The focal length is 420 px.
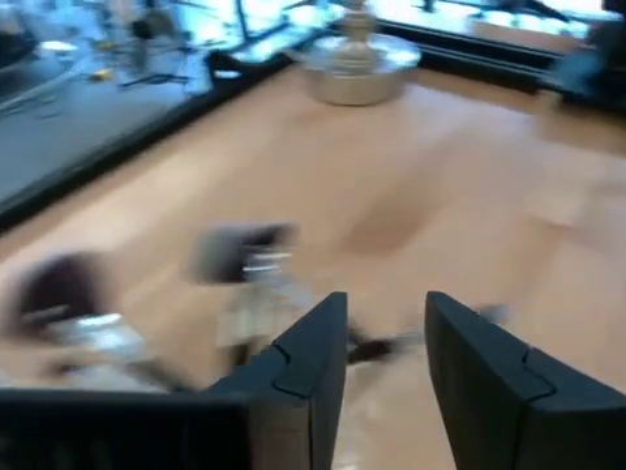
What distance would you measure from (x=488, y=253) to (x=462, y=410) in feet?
0.856

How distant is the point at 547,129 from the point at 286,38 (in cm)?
35.0

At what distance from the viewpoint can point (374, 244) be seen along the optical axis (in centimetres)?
33.0

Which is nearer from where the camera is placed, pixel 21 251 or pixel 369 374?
pixel 369 374

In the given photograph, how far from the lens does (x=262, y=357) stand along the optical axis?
0.070 m

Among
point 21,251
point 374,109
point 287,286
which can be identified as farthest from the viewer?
point 374,109

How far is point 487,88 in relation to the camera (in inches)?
19.15

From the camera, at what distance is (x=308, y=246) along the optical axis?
1.096 ft

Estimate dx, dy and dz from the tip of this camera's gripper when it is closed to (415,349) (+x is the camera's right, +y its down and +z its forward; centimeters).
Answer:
(4.9, 5.3, 15.8)

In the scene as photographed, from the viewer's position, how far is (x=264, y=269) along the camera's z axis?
17.6 cm

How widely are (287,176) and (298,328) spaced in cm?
32.4

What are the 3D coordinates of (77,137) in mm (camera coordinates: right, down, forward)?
(-1178, -487, 2185)

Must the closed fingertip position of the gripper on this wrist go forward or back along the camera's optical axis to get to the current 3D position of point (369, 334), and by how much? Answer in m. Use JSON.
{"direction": "forward", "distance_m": 0.167}

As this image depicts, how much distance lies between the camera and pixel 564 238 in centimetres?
31.7

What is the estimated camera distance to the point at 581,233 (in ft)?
1.050

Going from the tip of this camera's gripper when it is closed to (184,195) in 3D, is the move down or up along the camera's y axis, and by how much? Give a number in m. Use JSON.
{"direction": "up", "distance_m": 0.056}

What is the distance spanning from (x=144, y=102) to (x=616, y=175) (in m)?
2.424

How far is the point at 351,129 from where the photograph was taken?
444 mm

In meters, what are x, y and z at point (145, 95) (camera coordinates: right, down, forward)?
(-0.934, -0.777, 2.421)

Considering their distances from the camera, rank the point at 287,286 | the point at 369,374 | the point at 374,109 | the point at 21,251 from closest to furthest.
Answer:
1. the point at 369,374
2. the point at 287,286
3. the point at 21,251
4. the point at 374,109

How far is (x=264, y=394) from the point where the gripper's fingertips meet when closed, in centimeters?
5.6

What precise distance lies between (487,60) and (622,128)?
17.2 cm

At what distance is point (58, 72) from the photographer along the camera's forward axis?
266.6 cm

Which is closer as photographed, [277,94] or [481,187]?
[481,187]

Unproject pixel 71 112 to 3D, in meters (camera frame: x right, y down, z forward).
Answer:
(-1.302, -0.658, 2.353)

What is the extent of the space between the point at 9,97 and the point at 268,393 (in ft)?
10.081

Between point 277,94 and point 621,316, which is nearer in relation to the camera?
point 621,316
